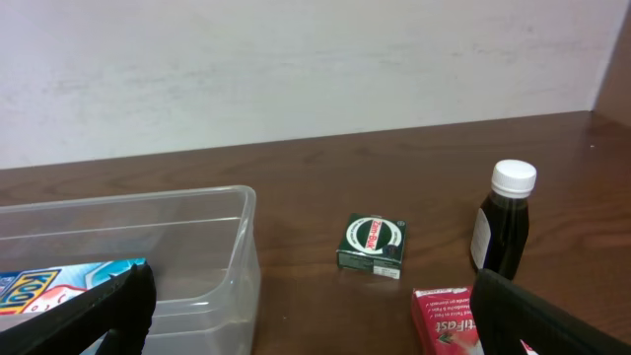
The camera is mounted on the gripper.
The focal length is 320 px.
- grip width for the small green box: 2.4 inches
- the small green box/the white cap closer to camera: the white cap
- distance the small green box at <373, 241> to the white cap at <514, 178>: 5.4 inches
